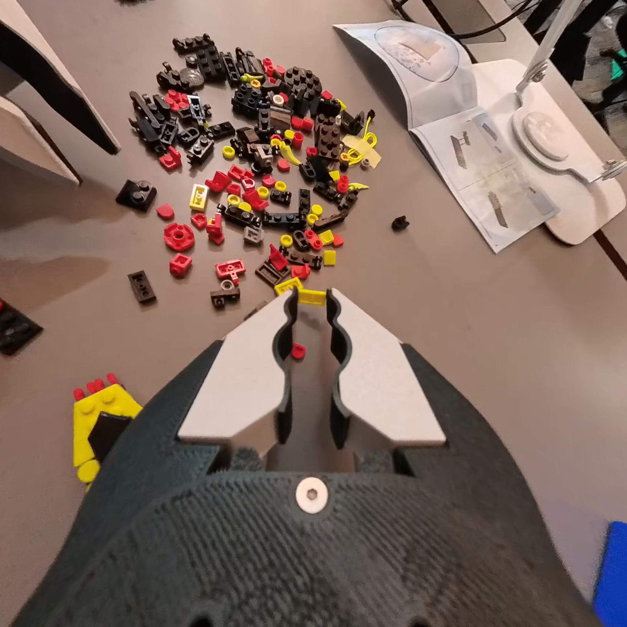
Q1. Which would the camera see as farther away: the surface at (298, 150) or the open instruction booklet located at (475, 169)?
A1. open instruction booklet located at (475, 169)

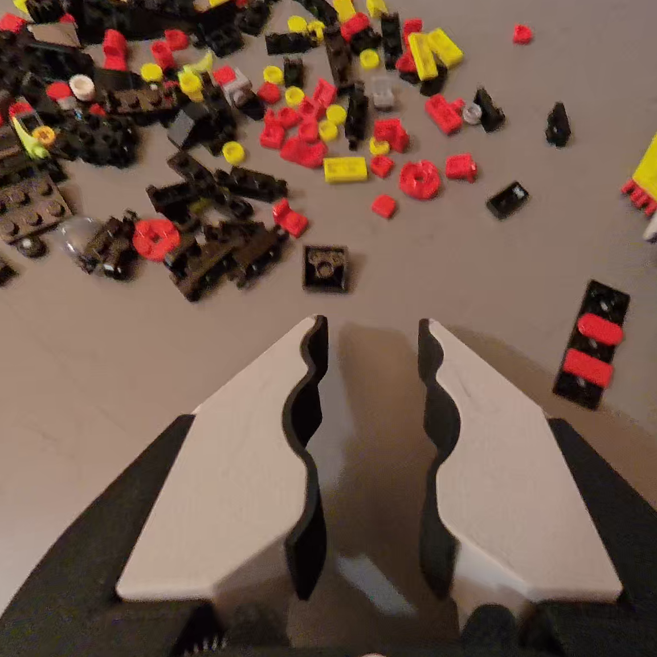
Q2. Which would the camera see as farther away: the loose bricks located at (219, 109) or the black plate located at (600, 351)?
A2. loose bricks

